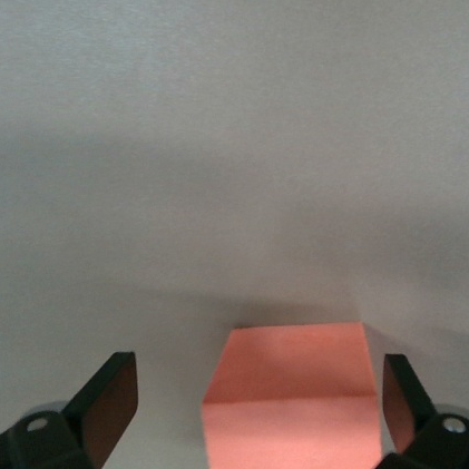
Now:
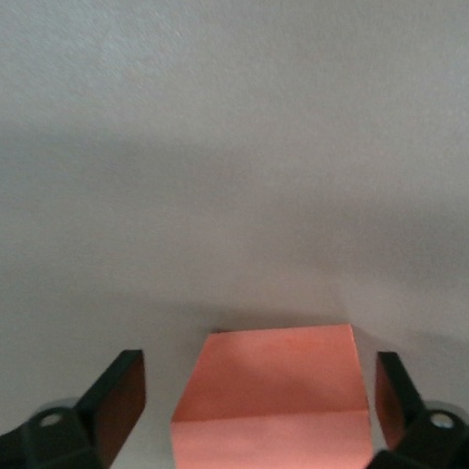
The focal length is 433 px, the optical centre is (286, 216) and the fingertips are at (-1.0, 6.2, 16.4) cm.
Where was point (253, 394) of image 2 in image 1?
[274, 381]
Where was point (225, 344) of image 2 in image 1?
[247, 338]
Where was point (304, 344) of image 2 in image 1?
[319, 339]
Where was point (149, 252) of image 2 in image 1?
[173, 252]
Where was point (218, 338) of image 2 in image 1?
[241, 332]
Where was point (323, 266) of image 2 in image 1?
[337, 268]
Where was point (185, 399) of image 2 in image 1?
[214, 383]
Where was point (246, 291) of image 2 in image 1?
[266, 290]
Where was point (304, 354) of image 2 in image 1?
[319, 348]
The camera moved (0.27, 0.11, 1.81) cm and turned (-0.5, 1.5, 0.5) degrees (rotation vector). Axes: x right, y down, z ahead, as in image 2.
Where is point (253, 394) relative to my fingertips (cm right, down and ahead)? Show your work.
Same point in image 1: (274, 381)
Lens distortion: small
With the camera's turn undone = (274, 381) rotated by (0.5, -1.5, -0.5) degrees = (264, 377)
Disparity in y = 377 − 394 = -17 px
Pixels from centre = 377 − 216 = 161 px
Depth = (focal length × move down − pixels from centre × move ahead) ÷ disparity = (433 × 0.11 − 161 × 1.81) ÷ (-17) = (47.63 − 291.41) ÷ (-17) = -243.78 ÷ (-17) = 14.3 cm
Right of the camera = (x − centre x) × depth ÷ focal length = (253 − 286) × 14.3 ÷ 433 = -1.1 cm
Down from the camera = (y − centre y) × depth ÷ focal length = (394 − 216) × 14.3 ÷ 433 = 5.9 cm
From the fingertips = (right, down, depth) − fingertips = (-1.1, 5.9, 14.3) − (-1.0, 6.2, 16.4) = (-0.1, -0.3, -2.1) cm
Would the fingertips close on that exact spot? yes
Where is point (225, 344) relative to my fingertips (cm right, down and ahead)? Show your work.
Same point in image 1: (247, 338)
Lens distortion: small
With the camera's turn undone = (247, 338) rotated by (0.5, -1.5, -0.5) degrees = (237, 335)
Disparity in x = 237 − 225 = 12 px
Pixels from centre = 237 − 286 = -49 px
Depth = (focal length × move right − pixels from centre × move ahead) ÷ disparity = (433 × 0.27 − (-49) × 1.81) ÷ 12 = (116.91 − (-88.69)) ÷ 12 = 205.6 ÷ 12 = 17.1 cm
Right of the camera = (x − centre x) × depth ÷ focal length = (225 − 286) × 17.1 ÷ 433 = -2.4 cm
Down from the camera = (y − centre y) × depth ÷ focal length = (344 − 216) × 17.1 ÷ 433 = 5.1 cm
From the fingertips = (right, down, depth) − fingertips = (-2.4, 5.1, 17.1) − (-1.0, 6.2, 16.4) = (-1.4, -1.1, 0.7) cm
Would the fingertips close on that exact spot? maybe
